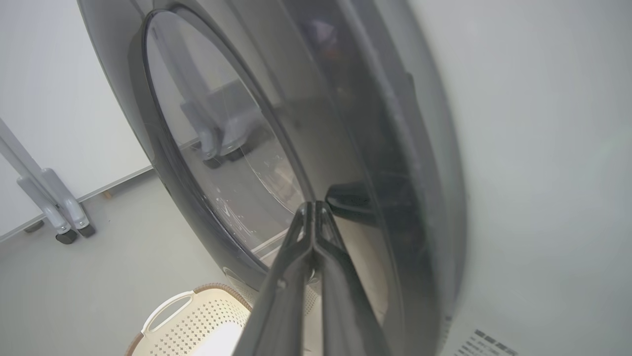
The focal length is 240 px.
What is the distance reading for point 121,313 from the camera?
0.59 m

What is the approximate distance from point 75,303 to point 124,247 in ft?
0.61

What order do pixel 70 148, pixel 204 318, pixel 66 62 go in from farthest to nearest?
pixel 70 148 → pixel 66 62 → pixel 204 318

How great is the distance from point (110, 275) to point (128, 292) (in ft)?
0.33

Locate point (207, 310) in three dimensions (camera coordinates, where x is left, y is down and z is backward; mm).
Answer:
(224, 281, -505)

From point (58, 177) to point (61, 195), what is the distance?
0.224 ft

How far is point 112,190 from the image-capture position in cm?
99.1

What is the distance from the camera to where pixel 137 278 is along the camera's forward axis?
668 millimetres

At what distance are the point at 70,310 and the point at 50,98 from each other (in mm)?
705

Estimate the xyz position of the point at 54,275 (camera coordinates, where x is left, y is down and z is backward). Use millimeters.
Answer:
(751, 286, -666)

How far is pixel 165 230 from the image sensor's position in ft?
2.66

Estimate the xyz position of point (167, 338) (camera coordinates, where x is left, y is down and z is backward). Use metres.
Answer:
(0.311, 0.342, -0.501)

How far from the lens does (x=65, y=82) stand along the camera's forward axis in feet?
2.65

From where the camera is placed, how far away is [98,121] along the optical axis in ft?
3.03

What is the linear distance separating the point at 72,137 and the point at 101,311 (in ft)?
2.22

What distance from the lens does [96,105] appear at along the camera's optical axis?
89.8cm

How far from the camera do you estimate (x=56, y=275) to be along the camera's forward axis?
0.67 metres

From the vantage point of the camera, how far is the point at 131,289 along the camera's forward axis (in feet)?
2.10

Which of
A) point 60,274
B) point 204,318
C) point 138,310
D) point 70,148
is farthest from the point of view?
point 70,148

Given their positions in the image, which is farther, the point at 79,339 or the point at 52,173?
the point at 52,173

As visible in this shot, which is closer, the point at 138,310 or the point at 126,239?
the point at 138,310

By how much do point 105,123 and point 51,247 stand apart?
0.48 meters

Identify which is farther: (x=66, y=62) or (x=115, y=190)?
(x=115, y=190)
